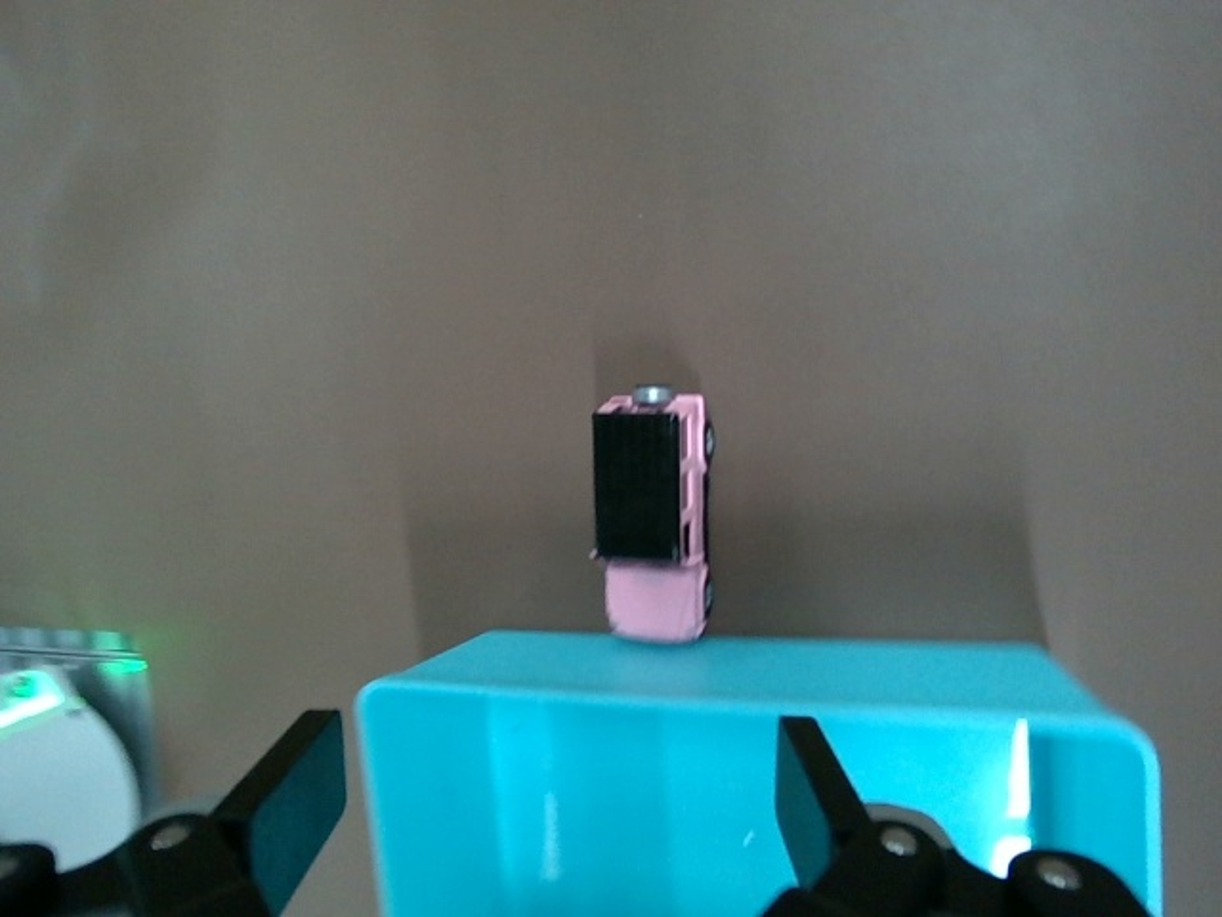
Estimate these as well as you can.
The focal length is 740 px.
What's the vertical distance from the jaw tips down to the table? 228 mm
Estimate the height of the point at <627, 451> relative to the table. 43 mm
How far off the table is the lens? 373 mm
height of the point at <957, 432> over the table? 0 mm
